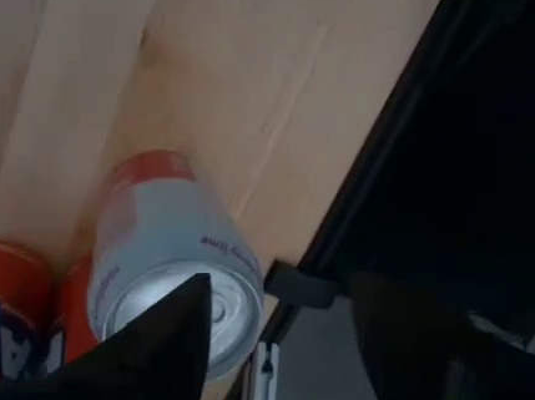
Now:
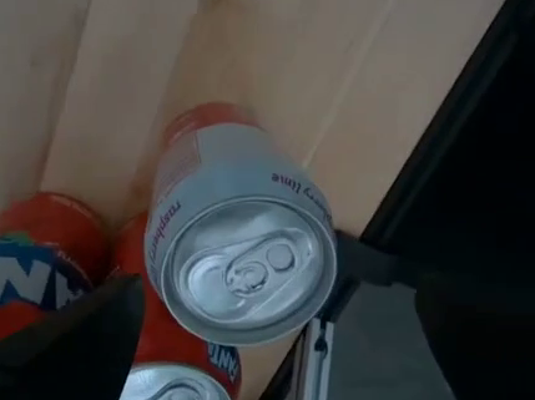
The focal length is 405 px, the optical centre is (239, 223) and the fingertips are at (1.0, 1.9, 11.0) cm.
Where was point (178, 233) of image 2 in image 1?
[117, 295]
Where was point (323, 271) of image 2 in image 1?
[252, 317]
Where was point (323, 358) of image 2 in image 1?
[270, 379]
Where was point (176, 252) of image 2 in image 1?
[116, 313]
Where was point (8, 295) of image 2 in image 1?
out of view
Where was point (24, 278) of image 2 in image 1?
out of view
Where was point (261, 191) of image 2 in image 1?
[191, 255]
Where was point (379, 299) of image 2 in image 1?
[319, 321]
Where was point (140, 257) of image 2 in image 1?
[84, 312]
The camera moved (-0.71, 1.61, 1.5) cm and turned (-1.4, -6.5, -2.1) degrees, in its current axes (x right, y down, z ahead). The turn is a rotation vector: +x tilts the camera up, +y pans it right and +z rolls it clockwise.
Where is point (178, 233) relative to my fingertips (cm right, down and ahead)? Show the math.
In image 1: (117, 295)
Lens distortion: small
Without the rotation = (117, 295) rotated by (1.4, 6.5, 2.1) degrees = (164, 279)
Parallax in y = 279 - 233 = 46 px
Pixels from centre = 279 - 223 = 56 px
Depth = (focal length * move down - pixels from centre * move ahead) / parallax = (405 * 1.61 - 56 * 1.5) / 46 = (652.05 - 84) / 46 = 568.05 / 46 = 12.3 cm
Right of the camera = (x - centre x) * depth / focal length = (178 - 239) * 12.3 / 405 = -1.9 cm
Down from the camera = (y - centre y) * depth / focal length = (233 - 223) * 12.3 / 405 = 0.3 cm
Offset = (right, down, depth) - fingertips = (-1.9, 0.3, 12.3) - (1.0, 1.9, 11.0) = (-2.9, -1.6, 1.3) cm
Would the fingertips close on that exact spot? no
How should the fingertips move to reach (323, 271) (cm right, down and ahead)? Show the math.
In image 1: (252, 317)
Lens distortion: small
Without the rotation = (252, 317) rotated by (1.4, 6.5, 2.1) degrees = (295, 309)
Parallax in y = 309 - 271 = 38 px
Pixels from centre = 309 - 223 = 86 px
Depth = (focal length * move down - pixels from centre * move ahead) / parallax = (405 * 1.61 - 86 * 1.5) / 38 = (652.05 - 129) / 38 = 523.05 / 38 = 13.8 cm
Right of the camera = (x - centre x) * depth / focal length = (323 - 239) * 13.8 / 405 = 2.9 cm
Down from the camera = (y - centre y) * depth / focal length = (271 - 223) * 13.8 / 405 = 1.6 cm
Offset = (right, down, depth) - fingertips = (2.9, 1.6, 13.8) - (1.0, 1.9, 11.0) = (1.9, -0.3, 2.8) cm
Would the fingertips close on that exact spot? no
